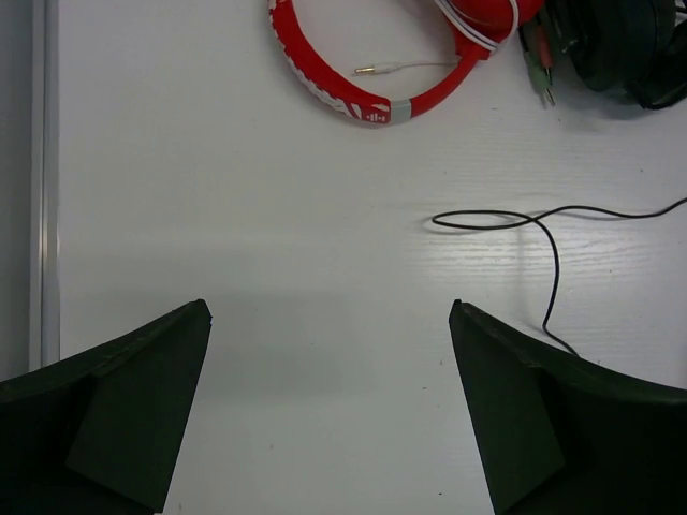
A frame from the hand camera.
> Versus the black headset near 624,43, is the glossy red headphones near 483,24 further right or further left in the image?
left
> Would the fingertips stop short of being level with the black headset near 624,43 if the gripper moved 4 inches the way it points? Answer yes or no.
yes
